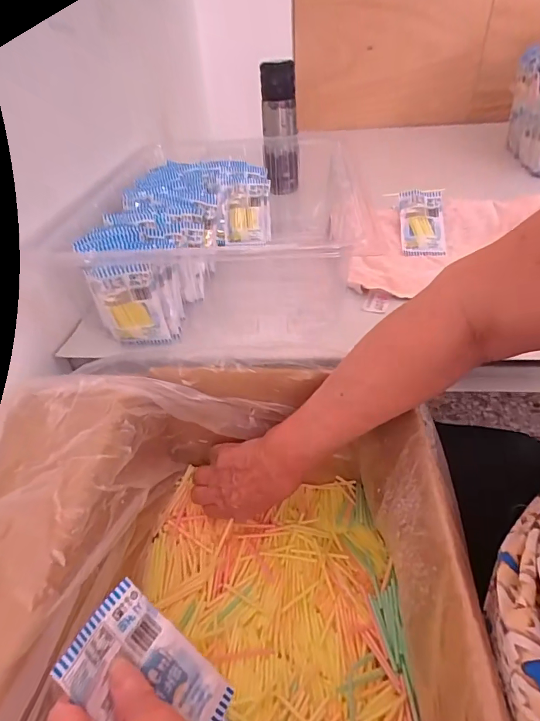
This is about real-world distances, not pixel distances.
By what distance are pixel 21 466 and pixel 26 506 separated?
7.9cm

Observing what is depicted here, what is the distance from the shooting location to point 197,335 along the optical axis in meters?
0.487

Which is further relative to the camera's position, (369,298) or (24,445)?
(369,298)

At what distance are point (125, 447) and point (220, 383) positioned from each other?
4.61 inches

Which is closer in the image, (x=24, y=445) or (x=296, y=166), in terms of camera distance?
(x=24, y=445)

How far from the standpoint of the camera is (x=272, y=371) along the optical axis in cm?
40.4

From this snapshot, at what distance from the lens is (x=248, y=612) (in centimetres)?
40.2

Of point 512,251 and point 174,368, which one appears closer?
point 512,251

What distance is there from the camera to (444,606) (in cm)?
26.1

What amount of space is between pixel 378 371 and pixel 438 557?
13.4 centimetres

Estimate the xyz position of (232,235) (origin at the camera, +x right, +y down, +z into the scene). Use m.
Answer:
(-0.060, -0.200, 0.663)

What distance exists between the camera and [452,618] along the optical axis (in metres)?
0.253

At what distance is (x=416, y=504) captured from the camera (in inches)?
12.33

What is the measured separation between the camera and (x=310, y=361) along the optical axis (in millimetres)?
434

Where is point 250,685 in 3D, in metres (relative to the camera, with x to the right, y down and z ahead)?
(-0.017, 0.274, 0.349)

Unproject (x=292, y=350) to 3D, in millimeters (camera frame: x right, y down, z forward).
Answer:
(25, -11, 453)

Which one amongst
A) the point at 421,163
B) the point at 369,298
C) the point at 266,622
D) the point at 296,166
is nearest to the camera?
the point at 266,622

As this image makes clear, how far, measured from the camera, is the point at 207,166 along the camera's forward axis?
2.207 feet

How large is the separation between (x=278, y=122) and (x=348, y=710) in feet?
2.858

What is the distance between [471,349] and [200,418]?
0.841 feet

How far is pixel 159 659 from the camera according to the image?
0.853 ft

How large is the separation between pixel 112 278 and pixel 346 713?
43.9 centimetres

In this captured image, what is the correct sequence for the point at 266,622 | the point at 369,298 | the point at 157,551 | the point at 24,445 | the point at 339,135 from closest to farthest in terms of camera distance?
1. the point at 24,445
2. the point at 266,622
3. the point at 157,551
4. the point at 369,298
5. the point at 339,135
